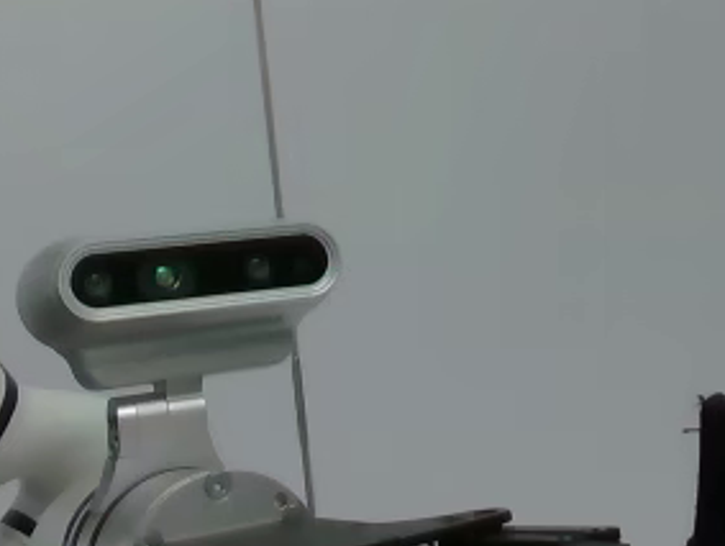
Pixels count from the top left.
- distance from the surface at (331,167) to the surface at (362,388)?
- ~0.120 m.
- Give me the depth of the surface at (331,167).
- ~0.830 m.
- What's the distance from my viewpoint to the surface at (667,16)?
- ~0.868 m.
- Tell me the distance between the camera and the surface at (362,388).
- ~0.840 m.
- How far is the surface at (529,506) from me, looking through this camera?
- ~0.862 m.
